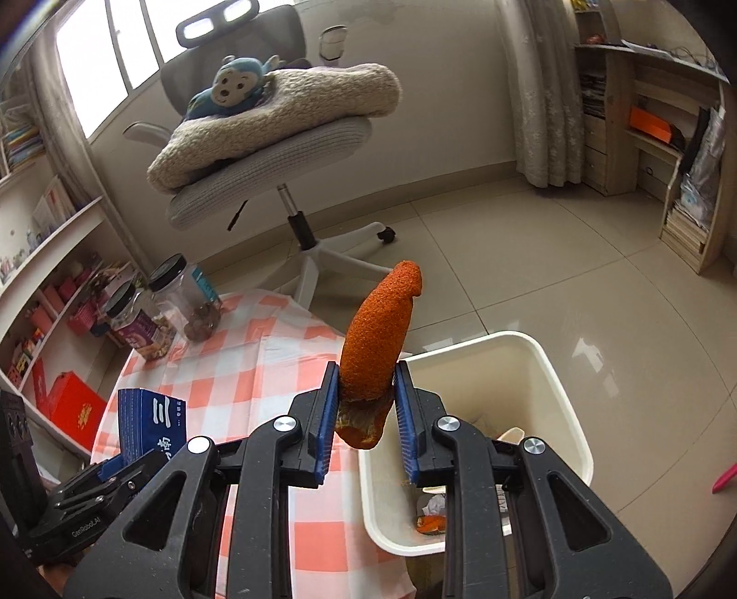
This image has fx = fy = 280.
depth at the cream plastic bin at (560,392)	234 mm
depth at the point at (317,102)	410 mm
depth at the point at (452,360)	327 mm
